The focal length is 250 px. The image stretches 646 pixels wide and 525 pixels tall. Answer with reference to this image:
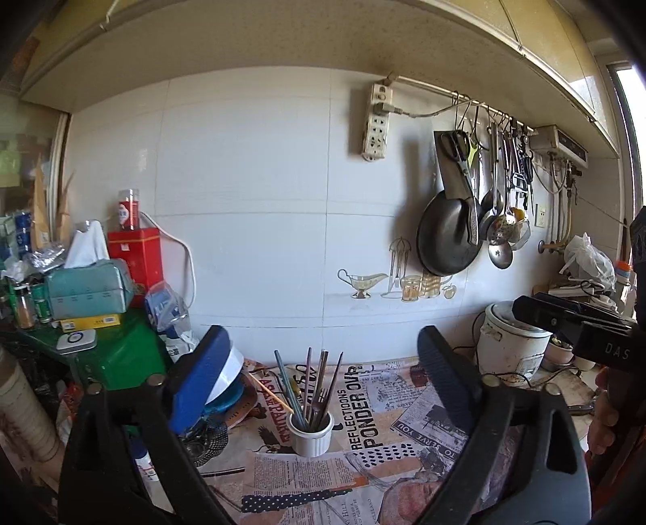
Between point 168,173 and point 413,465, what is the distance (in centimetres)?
87.5

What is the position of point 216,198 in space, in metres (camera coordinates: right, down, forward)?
(-0.255, -0.146, 0.542)

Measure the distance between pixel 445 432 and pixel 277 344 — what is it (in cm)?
50.1

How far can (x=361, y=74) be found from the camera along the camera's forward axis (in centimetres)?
51.2

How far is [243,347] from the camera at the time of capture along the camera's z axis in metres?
0.63

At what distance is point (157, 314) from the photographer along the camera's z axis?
0.40 meters

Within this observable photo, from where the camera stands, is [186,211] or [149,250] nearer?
[149,250]

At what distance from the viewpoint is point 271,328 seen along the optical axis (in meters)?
0.63

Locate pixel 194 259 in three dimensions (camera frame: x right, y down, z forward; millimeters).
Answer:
(-323, -1, 564)

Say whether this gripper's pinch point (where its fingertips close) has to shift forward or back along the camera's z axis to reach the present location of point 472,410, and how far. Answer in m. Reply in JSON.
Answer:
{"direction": "back", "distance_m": 0.066}

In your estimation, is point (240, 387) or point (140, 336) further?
point (240, 387)

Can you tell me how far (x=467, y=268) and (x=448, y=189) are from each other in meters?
0.28

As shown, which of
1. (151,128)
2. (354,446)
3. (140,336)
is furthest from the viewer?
(151,128)

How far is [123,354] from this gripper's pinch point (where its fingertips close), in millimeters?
441

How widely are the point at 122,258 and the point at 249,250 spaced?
1.072ft

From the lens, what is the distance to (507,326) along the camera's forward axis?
53.3 cm

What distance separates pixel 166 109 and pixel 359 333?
817mm

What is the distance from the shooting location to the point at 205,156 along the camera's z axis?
1.688 ft

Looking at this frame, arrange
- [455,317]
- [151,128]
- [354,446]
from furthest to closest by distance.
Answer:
[455,317] → [151,128] → [354,446]

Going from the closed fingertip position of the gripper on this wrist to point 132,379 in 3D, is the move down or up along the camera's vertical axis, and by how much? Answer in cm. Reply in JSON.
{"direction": "down", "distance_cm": 19.4}

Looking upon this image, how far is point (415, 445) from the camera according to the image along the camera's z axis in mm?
413

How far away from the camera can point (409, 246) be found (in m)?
0.63

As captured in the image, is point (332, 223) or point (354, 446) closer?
point (354, 446)

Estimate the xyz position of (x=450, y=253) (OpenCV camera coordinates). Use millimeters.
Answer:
(324, -16, 575)

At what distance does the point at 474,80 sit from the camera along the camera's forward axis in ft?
1.38

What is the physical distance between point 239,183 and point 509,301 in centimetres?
88.2

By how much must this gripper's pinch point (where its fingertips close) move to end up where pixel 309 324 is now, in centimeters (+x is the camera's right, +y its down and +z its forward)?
(-3.8, 13.5, 51.0)
